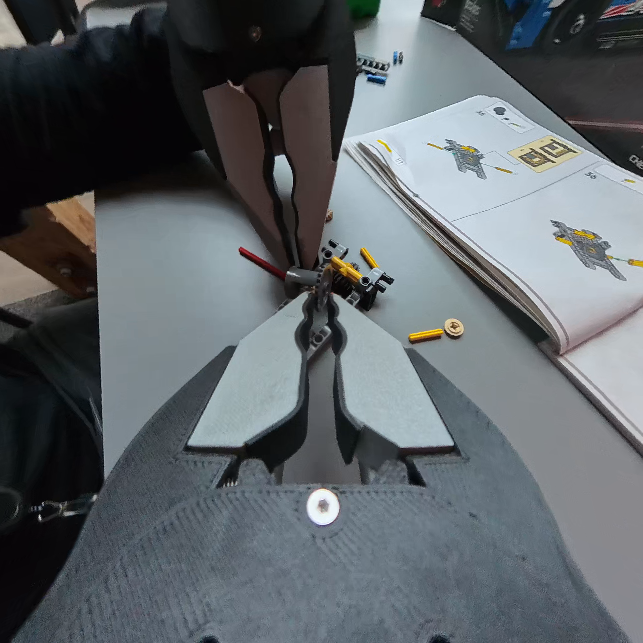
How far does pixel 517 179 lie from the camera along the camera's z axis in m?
0.250

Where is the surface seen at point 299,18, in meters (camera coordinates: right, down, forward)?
(-0.010, -0.136, 0.121)

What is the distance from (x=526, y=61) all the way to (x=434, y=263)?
0.320m

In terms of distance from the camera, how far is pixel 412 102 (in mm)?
314

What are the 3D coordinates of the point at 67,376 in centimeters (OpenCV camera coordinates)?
(-26.6, 5.8, 28.2)

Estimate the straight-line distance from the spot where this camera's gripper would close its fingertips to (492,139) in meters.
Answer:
0.279

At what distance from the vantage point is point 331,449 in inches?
6.06

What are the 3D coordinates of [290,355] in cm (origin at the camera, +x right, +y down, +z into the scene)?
(-1.0, 1.2, 9.2)

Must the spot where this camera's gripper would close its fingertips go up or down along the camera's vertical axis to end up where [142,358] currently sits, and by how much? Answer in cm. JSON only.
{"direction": "down", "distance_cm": 3.8}

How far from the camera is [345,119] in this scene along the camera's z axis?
13.4 cm

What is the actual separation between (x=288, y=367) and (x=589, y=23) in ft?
1.434

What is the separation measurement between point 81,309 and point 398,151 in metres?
0.415

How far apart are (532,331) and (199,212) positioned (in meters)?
0.278

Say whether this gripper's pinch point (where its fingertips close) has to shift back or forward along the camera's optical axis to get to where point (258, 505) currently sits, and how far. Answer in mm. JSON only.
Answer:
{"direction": "back", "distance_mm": 103}

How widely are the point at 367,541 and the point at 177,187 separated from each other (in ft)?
0.978

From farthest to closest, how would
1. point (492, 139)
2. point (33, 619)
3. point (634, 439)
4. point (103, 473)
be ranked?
point (492, 139), point (103, 473), point (634, 439), point (33, 619)

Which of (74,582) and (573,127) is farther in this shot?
(573,127)

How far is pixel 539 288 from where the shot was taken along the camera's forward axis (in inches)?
7.05

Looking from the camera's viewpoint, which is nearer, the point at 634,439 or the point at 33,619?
the point at 33,619

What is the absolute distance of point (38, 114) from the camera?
0.202 meters

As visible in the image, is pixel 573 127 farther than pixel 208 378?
Yes

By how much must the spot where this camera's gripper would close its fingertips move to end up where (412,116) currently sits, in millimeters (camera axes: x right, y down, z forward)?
(102, -215, 148)

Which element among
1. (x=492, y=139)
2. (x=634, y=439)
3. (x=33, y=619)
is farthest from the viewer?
(x=492, y=139)

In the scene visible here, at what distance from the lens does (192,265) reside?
21.2 cm

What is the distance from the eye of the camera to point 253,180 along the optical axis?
0.145 m

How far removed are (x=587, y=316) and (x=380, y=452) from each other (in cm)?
19.4

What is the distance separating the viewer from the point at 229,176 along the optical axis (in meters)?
0.145
